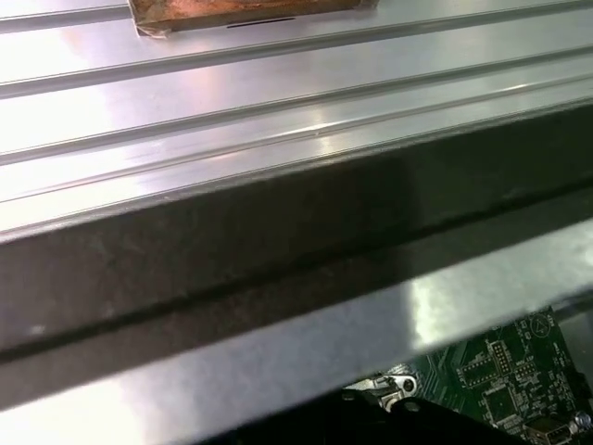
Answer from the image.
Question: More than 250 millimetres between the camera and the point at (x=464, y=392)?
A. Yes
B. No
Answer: B.

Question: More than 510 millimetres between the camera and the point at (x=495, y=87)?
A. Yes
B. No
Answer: B.

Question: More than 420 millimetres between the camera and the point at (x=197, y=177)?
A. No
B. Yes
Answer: A.

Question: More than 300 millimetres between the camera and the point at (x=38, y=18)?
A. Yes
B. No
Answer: B.

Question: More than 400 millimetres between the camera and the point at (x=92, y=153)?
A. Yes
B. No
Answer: B.

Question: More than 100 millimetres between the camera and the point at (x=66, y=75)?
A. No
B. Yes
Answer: B.

